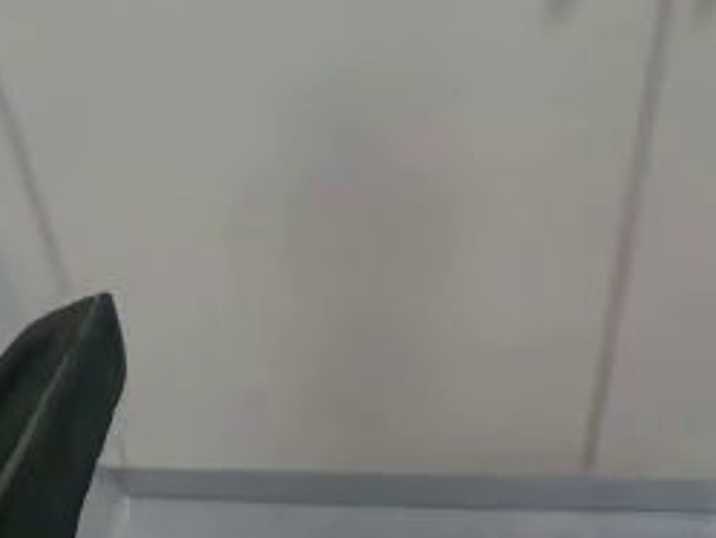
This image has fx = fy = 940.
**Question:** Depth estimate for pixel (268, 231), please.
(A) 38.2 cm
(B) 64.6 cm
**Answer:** (B)

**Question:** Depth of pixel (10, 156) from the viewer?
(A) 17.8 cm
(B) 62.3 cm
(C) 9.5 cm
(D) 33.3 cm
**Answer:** (B)

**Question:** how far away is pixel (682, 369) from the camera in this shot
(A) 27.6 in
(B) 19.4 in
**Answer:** (A)

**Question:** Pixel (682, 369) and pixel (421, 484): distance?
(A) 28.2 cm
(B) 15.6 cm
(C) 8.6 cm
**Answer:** (A)

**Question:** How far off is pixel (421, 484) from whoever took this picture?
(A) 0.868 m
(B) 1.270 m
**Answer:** (A)

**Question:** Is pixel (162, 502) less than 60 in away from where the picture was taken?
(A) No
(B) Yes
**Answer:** (B)

